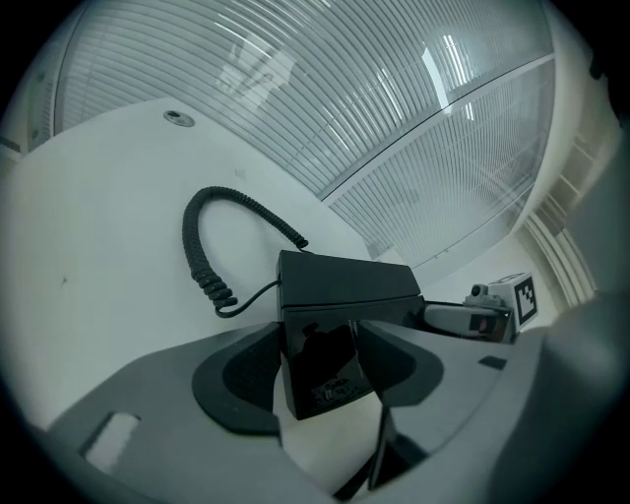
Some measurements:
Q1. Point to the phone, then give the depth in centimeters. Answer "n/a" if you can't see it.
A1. x=345, y=284, 11.0 cm

